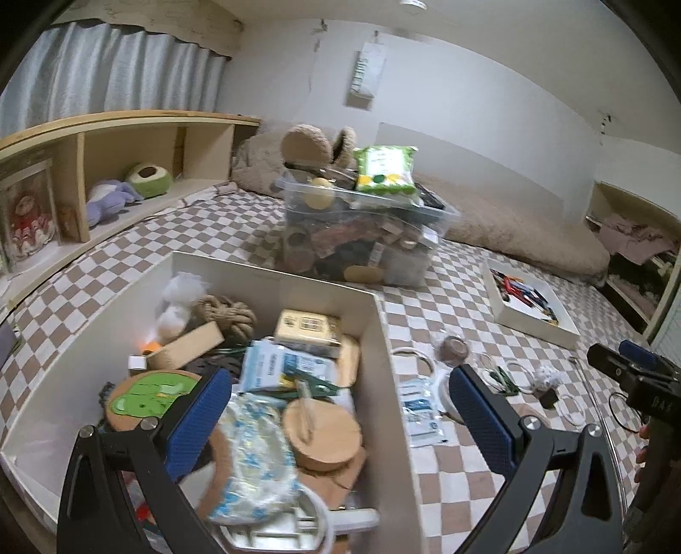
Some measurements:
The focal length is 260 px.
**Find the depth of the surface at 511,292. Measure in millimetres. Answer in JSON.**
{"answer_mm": 650}

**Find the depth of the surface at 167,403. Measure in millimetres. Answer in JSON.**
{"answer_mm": 152}

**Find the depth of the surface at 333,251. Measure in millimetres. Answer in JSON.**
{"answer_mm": 526}

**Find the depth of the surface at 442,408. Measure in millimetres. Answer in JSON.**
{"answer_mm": 299}

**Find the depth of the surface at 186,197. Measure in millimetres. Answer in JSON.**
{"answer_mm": 696}

